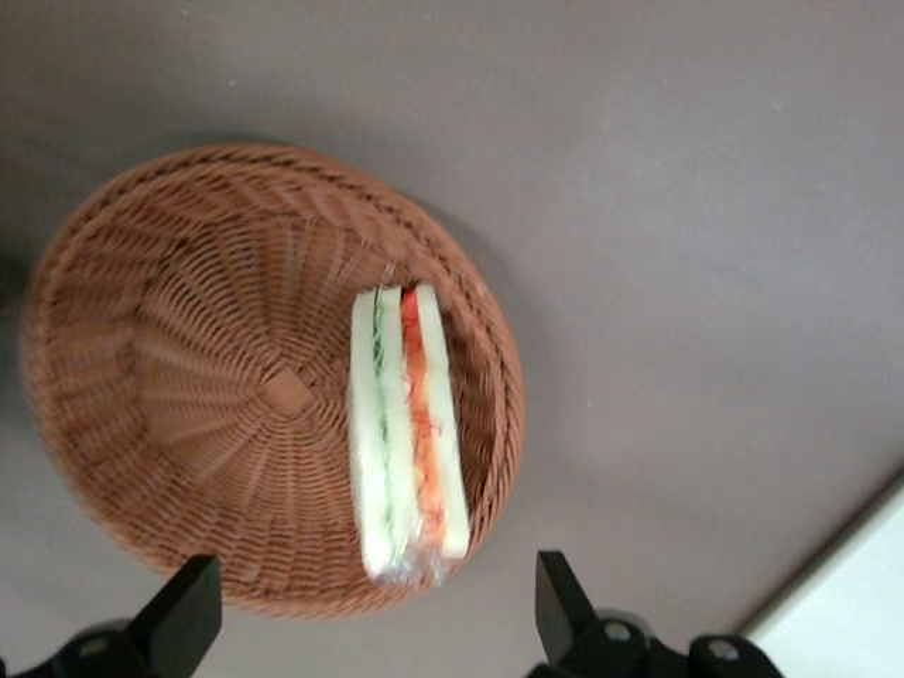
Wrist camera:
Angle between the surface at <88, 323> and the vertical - 38°
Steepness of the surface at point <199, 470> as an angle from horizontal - 2°
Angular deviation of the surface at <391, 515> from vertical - 43°
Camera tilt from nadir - 18°
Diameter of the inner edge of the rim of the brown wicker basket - 272 millimeters
